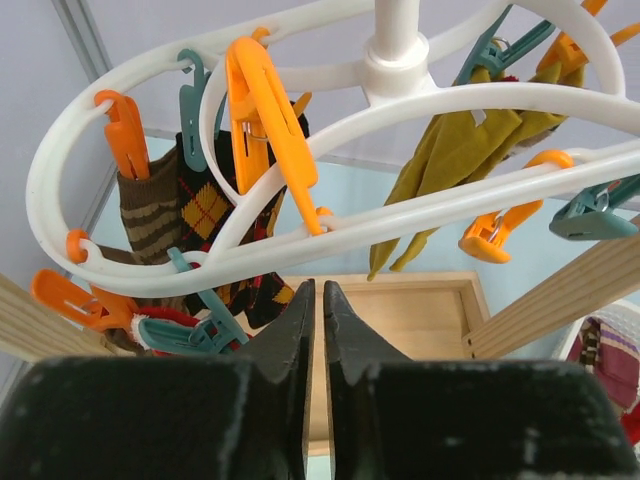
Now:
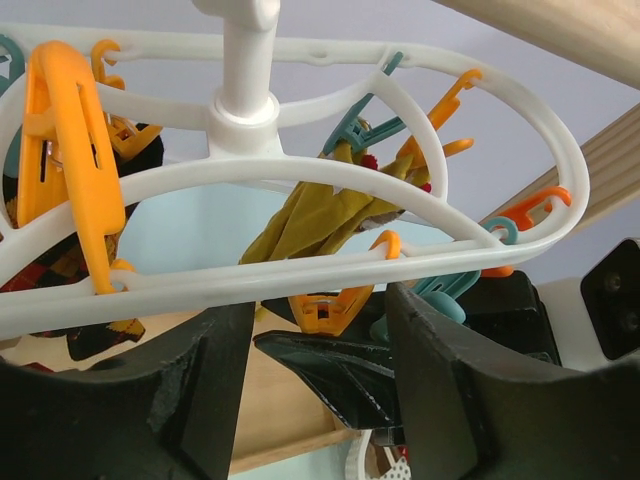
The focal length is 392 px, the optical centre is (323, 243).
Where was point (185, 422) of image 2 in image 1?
on the gripper
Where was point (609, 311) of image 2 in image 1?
out of view
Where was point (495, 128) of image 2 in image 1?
out of view
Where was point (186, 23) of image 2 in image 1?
[335, 23]
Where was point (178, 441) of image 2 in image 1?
on the gripper
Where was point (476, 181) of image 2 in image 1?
out of view
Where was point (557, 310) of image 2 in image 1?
out of view
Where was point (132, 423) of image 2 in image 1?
on the gripper
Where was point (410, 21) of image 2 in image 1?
out of view
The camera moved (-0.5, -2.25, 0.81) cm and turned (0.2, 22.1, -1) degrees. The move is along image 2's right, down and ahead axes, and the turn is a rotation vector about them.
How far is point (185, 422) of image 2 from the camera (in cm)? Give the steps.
In image 1: it moves with the camera, so can't triangulate
Depth by eye ≈ 7.8 cm
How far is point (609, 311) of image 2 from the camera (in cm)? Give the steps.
In image 1: out of view, so can't triangulate
Depth by eye ≈ 17.4 cm
